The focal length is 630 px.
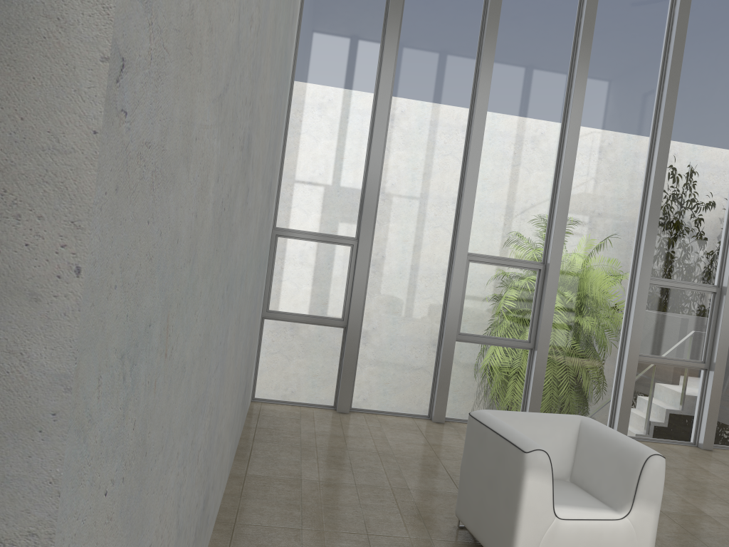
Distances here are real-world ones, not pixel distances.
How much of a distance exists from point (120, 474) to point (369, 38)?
17.7ft

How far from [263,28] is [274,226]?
3.33 meters

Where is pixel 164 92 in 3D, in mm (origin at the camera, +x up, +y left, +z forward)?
(298, 330, 1041)

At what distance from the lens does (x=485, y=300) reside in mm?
6065

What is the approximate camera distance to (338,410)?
585 cm

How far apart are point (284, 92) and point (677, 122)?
390 centimetres

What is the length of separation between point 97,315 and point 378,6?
560cm

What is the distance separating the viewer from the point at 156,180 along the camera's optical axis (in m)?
1.07

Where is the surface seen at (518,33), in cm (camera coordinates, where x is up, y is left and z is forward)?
(227, -146, 597)

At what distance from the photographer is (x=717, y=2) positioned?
20.2ft

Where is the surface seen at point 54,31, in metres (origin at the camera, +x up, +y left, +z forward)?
(0.29, 0.37, 0.74)

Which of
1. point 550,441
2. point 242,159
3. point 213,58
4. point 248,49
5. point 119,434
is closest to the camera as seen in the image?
point 119,434

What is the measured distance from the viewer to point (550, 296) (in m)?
6.01

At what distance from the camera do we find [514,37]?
5962mm

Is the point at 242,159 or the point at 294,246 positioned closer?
the point at 242,159

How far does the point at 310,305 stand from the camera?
5.89 metres

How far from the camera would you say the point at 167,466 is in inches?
61.3

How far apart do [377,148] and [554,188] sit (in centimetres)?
177

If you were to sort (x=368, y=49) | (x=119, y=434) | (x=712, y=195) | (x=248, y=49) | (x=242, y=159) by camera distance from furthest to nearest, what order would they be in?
1. (x=712, y=195)
2. (x=368, y=49)
3. (x=242, y=159)
4. (x=248, y=49)
5. (x=119, y=434)

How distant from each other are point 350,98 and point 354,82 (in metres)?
0.15

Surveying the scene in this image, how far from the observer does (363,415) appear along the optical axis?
5.87 m

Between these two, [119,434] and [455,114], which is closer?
[119,434]

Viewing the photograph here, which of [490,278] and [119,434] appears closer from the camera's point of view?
[119,434]
